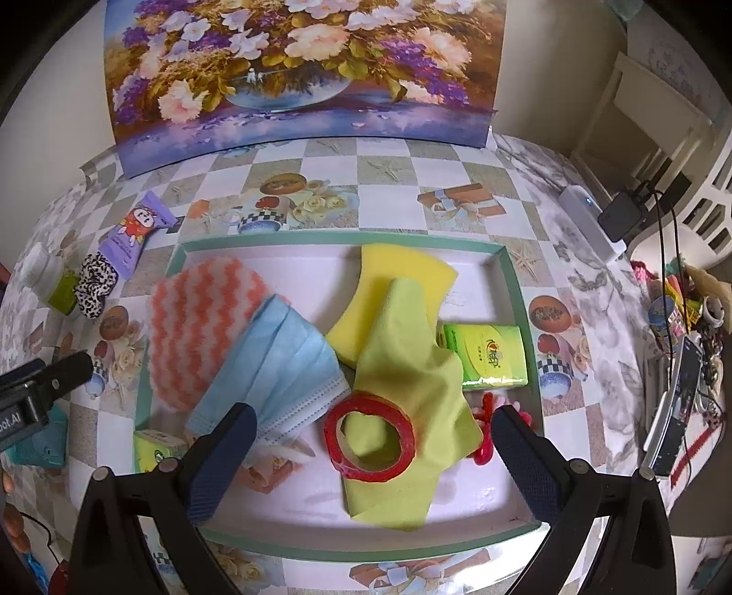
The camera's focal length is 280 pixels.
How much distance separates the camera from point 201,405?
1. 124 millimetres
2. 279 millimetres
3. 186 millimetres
1.
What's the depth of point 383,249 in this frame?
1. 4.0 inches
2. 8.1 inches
2.
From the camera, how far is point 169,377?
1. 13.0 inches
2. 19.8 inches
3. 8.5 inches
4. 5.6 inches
4.
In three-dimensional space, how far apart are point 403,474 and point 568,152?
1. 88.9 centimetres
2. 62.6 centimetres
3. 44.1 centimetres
2.
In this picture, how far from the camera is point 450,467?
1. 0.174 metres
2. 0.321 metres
1.
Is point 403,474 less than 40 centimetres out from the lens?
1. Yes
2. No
1.
